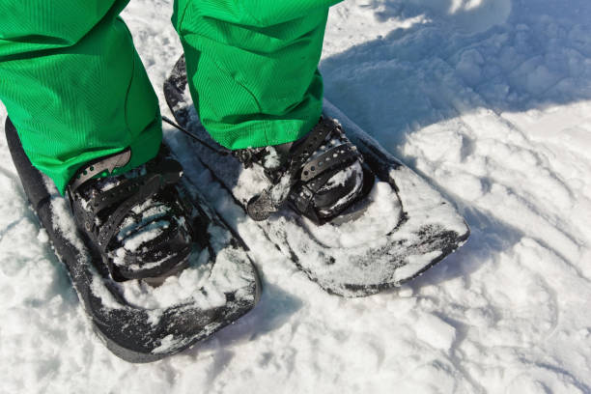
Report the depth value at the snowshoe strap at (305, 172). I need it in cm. 80.2 cm
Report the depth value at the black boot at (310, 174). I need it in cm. 80.0 cm
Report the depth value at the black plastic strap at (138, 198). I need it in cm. 74.7 cm
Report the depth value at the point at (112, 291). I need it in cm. 76.1 cm
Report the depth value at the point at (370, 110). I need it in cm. 104.0 cm
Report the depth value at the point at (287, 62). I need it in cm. 73.0 cm
